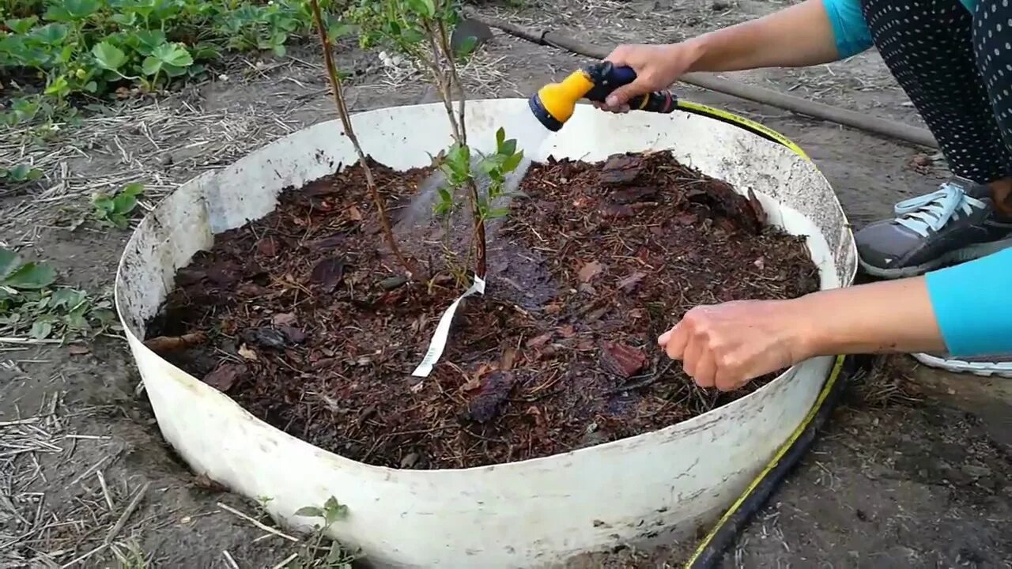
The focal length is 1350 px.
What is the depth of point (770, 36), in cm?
166.8
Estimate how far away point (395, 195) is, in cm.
183.4
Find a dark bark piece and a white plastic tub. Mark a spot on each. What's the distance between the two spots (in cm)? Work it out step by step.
Dark bark piece: pixel (732, 205), depth ~ 173.5 cm
White plastic tub: pixel (516, 489), depth ~ 131.0 cm
Gap across the image ~ 41.1 cm
Depth gap = 173.5 - 131.0 = 42.5 cm
Straight-line distance = sqrt(gap across the image**2 + depth gap**2) = sqrt(41.1**2 + 42.5**2) = 59.1 cm
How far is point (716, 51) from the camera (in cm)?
165.4
